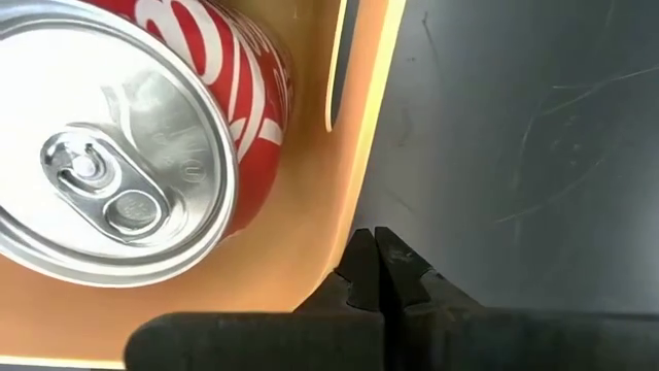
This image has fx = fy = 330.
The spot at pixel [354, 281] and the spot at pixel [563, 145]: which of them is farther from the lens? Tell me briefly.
the spot at pixel [563, 145]
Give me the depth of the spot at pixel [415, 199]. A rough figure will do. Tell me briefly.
Its depth is about 20 centimeters.
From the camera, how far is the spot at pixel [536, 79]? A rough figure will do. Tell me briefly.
Depth: 18 centimeters.
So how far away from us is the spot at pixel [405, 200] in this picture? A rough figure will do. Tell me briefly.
About 20 centimeters from the camera.
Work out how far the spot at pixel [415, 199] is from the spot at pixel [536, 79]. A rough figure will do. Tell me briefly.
Best guess: 9 centimeters.
